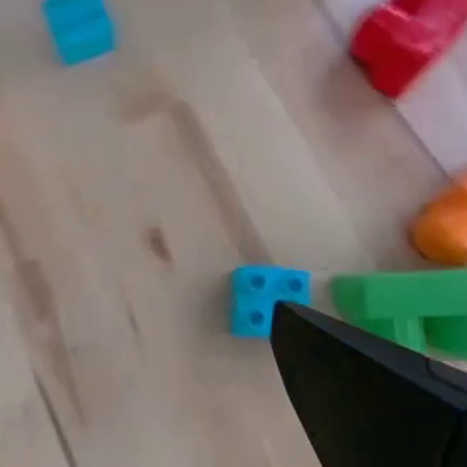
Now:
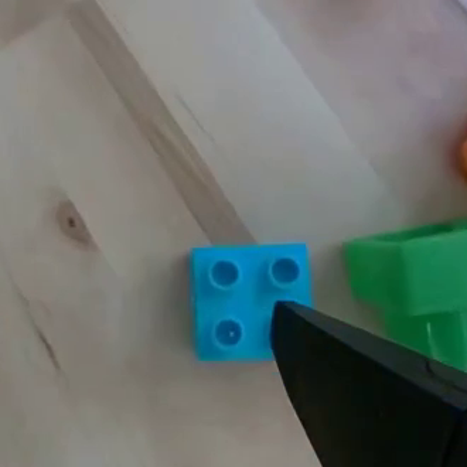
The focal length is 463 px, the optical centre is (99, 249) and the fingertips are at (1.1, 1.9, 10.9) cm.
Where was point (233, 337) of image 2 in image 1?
[260, 320]
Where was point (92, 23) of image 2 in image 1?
[187, 119]
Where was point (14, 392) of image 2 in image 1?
[107, 350]
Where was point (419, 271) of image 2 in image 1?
[374, 291]
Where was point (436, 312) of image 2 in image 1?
[381, 318]
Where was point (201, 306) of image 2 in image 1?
[241, 299]
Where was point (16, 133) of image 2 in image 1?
[126, 181]
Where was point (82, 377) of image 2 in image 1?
[154, 344]
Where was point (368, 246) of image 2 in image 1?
[347, 277]
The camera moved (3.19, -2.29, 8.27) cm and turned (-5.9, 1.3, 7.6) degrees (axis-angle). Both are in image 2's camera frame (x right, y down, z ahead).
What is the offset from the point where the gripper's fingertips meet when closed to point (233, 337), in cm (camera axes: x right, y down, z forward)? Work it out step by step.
Same point in image 1: (260, 320)
Lens distortion: small
With the camera's turn undone = (260, 320) rotated by (5.9, -1.3, -7.6) degrees = (252, 251)
Parallax in y = 251 - 337 = -86 px
Pixels from centre = 251 - 249 = 2 px
Depth = (focal length · move down - pixels from centre · move ahead) / parallax = (463 · (-2.29) - 2 · 8.27) / (-86) = (-1060.27 - 16.54) / (-86) = -1076.81 / (-86) = 12.5 cm
Right of the camera = (x - centre x) · depth / focal length = (233 - 99) · 12.5 / 463 = 3.6 cm
Down from the camera = (y - centre y) · depth / focal length = (337 - 249) · 12.5 / 463 = 2.4 cm
Offset = (right, down, depth) - fingertips = (3.6, 2.4, 12.5) - (1.1, 1.9, 10.9) = (2.5, 0.5, 1.6) cm
If I closed now, would that point be between the fingertips? maybe
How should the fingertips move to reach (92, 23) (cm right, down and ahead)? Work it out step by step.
Same point in image 1: (187, 119)
Lens distortion: small
With the camera's turn undone = (187, 119) rotated by (5.9, -1.3, -7.6) degrees = (157, 56)
Parallax in x = 157 - 92 = 65 px
Pixels from centre = 157 - 99 = 58 px
Depth = (focal length · move right - pixels from centre · move ahead) / parallax = (463 · 3.19 - 58 · 8.27) / 65 = (1476.97 - 479.66) / 65 = 997.31 / 65 = 15.3 cm
Right of the camera = (x - centre x) · depth / focal length = (92 - 99) · 15.3 / 463 = -0.2 cm
Down from the camera = (y - centre y) · depth / focal length = (23 - 249) · 15.3 / 463 = -7.5 cm
Offset = (right, down, depth) - fingertips = (-0.2, -7.5, 15.3) - (1.1, 1.9, 10.9) = (-1.3, -9.4, 4.4) cm
If I closed now, would that point be between the fingertips? no
